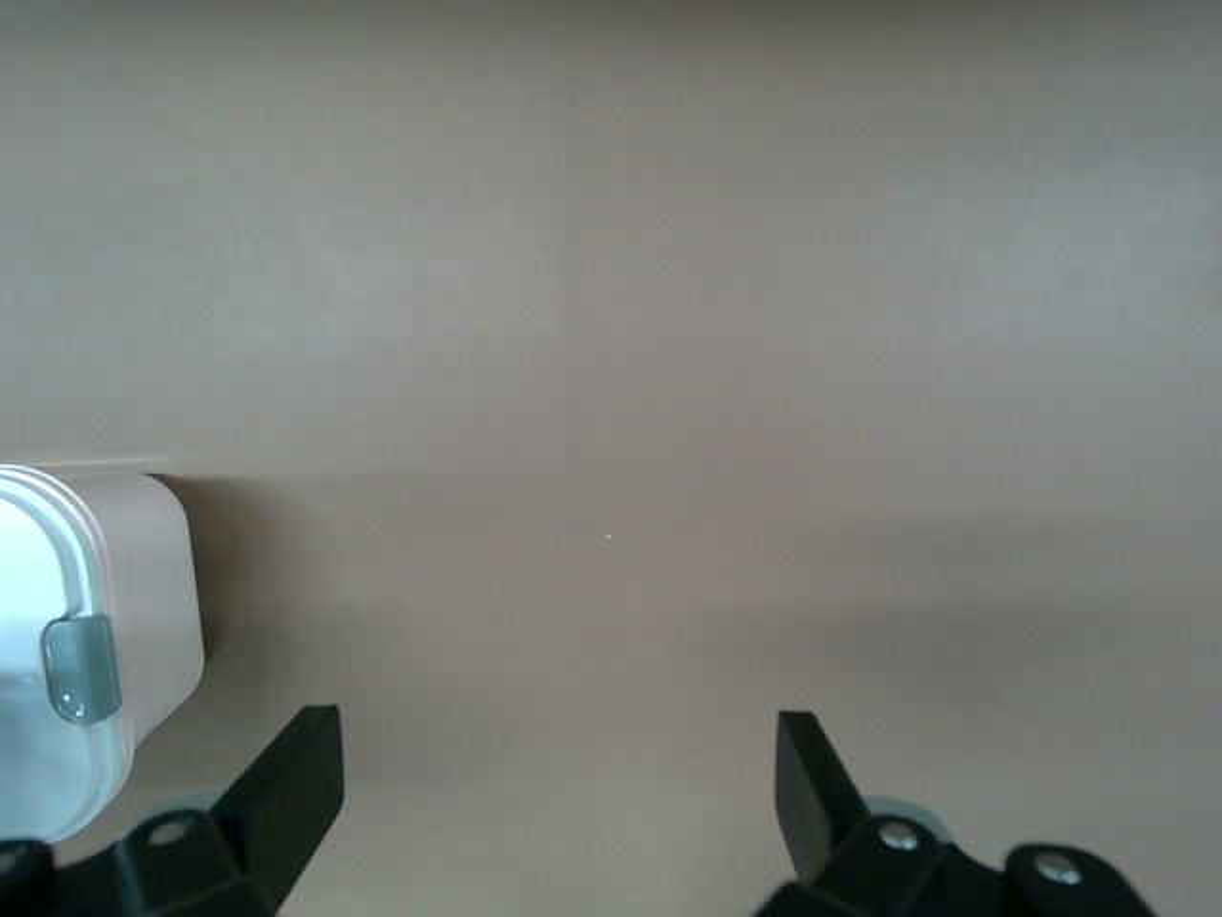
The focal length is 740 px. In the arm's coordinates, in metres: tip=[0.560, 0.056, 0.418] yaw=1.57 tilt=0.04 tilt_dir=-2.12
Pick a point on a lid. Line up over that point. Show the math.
Lid: pixel (65, 749)
Where the gripper would land: (617, 487)
Gap right in the image: about -0.335 m
Gap up in the image: about -0.139 m
Image right, in the arm's axes = (cos(yaw), sin(yaw)) = (cos(1.57), sin(1.57)) = (0.001, 1.000)
Image up, in the arm's axes = (-sin(yaw), cos(yaw)) = (-1.000, 0.001)
Move = gap right * image right + gap up * image up = -0.335 * (0.001, 1.000) + (-0.139) * (-1.000, 0.001) = (0.139, -0.335) m
Target = tip + move = (0.560, 0.056) + (0.139, -0.335) = (0.699, -0.279) m
Distance to move = sqrt(0.139^2 + (-0.335)^2) = 0.363 m
Lined up to begin with (within 0.02 m)? 0.363 >= 0.02, so no
